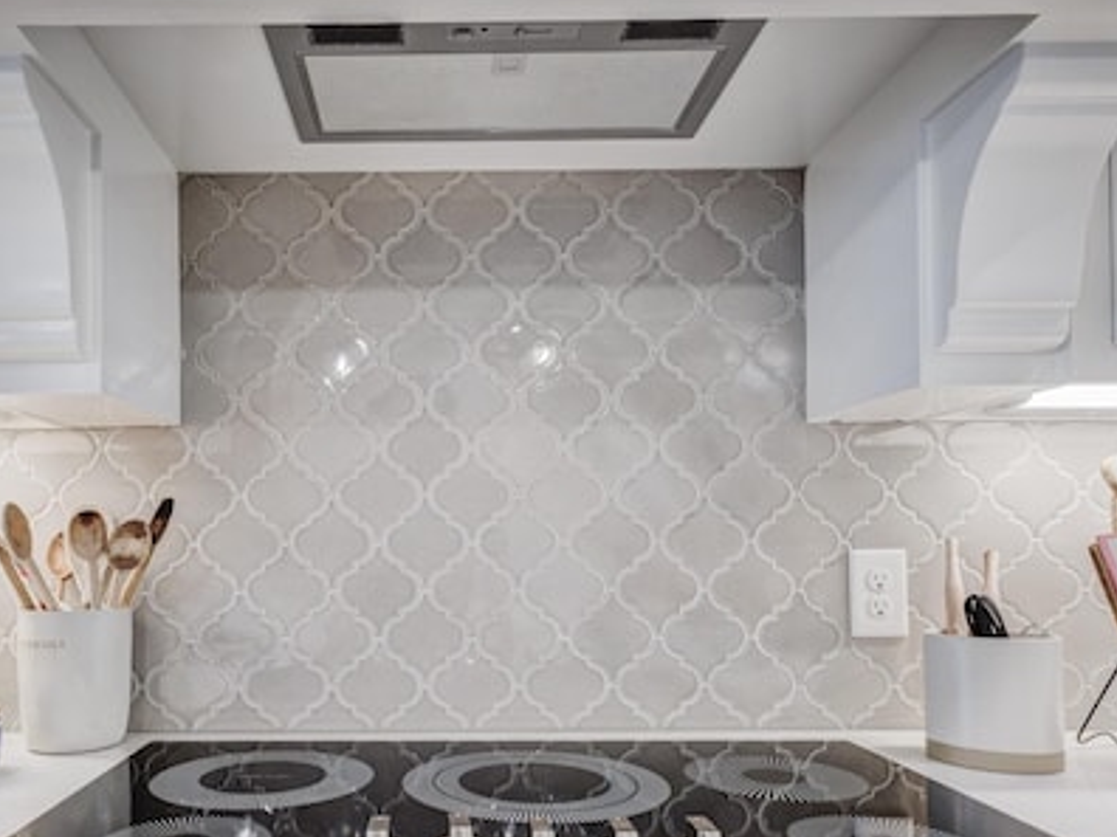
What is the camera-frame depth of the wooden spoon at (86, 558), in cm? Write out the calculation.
Opposite edges: (86, 509), (86, 607)
Physical span across the line of sight ≈ 12.5 cm
Apparent span = 607 - 509 = 98 px
Focal length ≈ 920 px
Distance from the camera = focal length · physical span / apparent span = 920 · 12.5 / 98 = 117.3 cm
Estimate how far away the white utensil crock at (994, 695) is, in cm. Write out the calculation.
Opposite edges: (923, 703), (1065, 704)
Physical span across the line of sight ≈ 15.8 cm
Apparent span = √((1065 - 923)² + (704 - 703)²) = 142 px
Distance from the camera = focal length · physical span / apparent span = 920 · 15.8 / 142 = 102.4 cm
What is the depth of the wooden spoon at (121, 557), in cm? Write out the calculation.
Opposite edges: (130, 518), (116, 605)
Physical span across the line of sight ≈ 11.1 cm
Apparent span = √((130 - 116)² + (605 - 518)²) = 88 px
Distance from the camera = focal length · physical span / apparent span = 920 · 11.1 / 88 = 116.0 cm
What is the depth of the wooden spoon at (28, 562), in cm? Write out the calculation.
Opposite edges: (8, 502), (45, 610)
Physical span across the line of sight ≈ 14.3 cm
Apparent span = √((45 - 8)² + (610 - 502)²) = 114 px
Distance from the camera = focal length · physical span / apparent span = 920 · 14.3 / 114 = 115.4 cm
